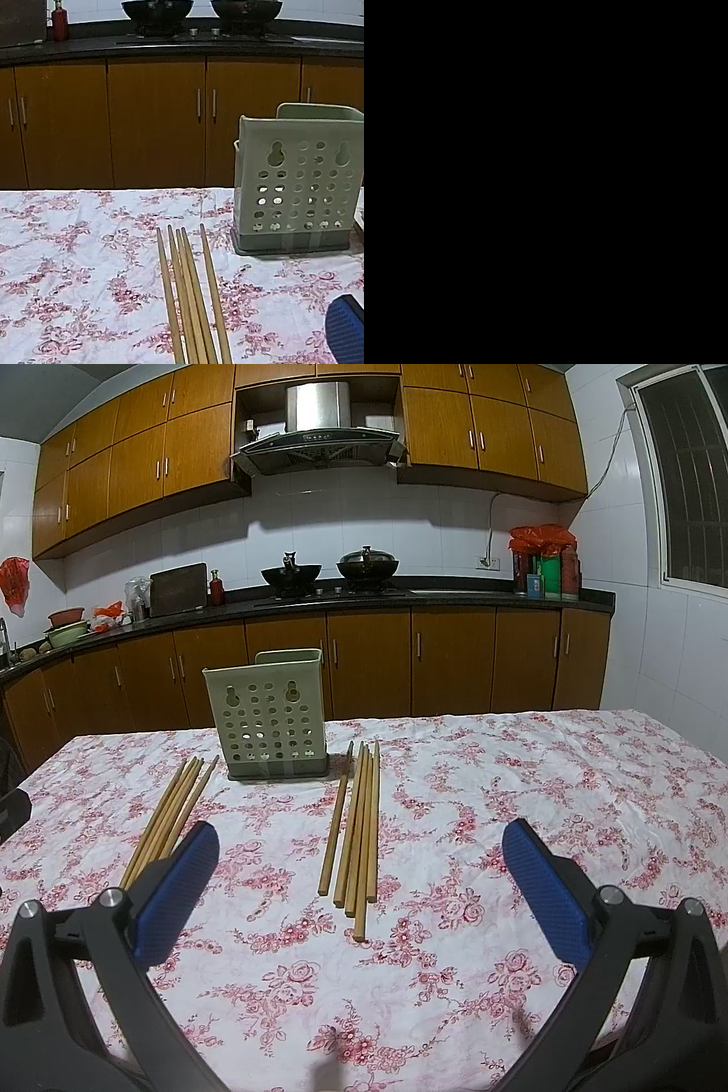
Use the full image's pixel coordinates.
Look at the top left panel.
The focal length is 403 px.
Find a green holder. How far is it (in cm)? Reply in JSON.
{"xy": [296, 187], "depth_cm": 37.5}
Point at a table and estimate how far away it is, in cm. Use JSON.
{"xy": [30, 351], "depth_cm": 28.3}
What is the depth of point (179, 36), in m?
1.587
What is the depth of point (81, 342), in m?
0.292
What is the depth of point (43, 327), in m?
0.308
